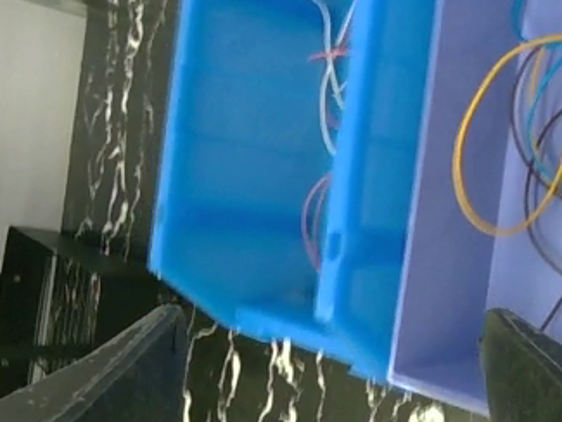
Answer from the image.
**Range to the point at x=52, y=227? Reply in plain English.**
787mm, roughly.

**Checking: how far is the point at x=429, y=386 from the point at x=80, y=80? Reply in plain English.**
Looks like 597mm.

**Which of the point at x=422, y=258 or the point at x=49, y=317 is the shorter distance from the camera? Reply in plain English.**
Going with the point at x=422, y=258.

